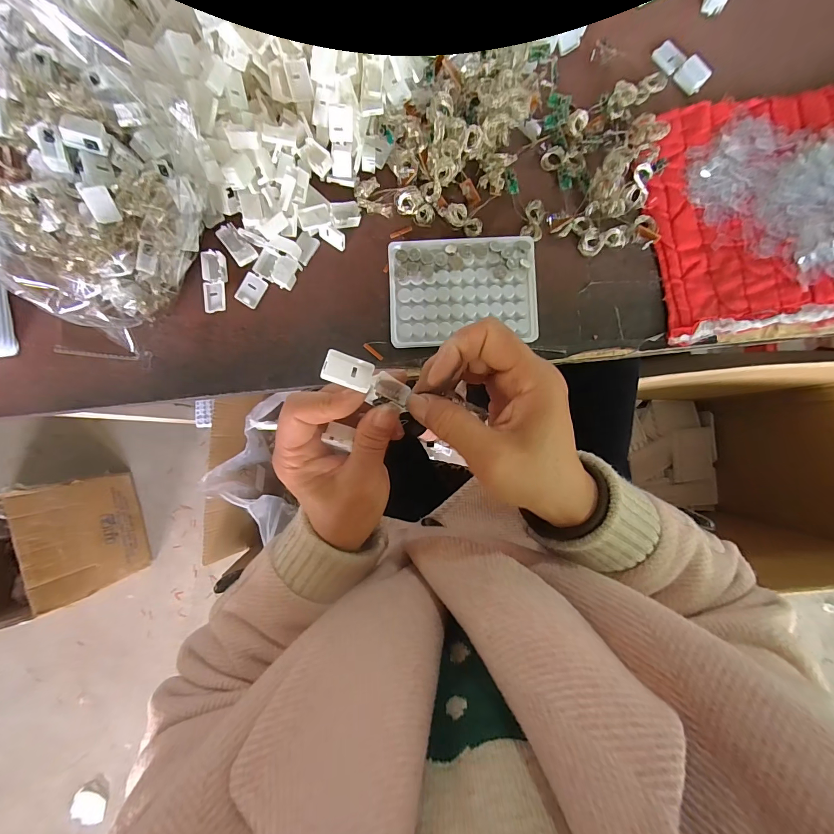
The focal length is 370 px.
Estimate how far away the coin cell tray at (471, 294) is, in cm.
34.1
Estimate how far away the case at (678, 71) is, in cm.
35.4
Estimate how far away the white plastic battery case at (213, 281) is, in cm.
34.6
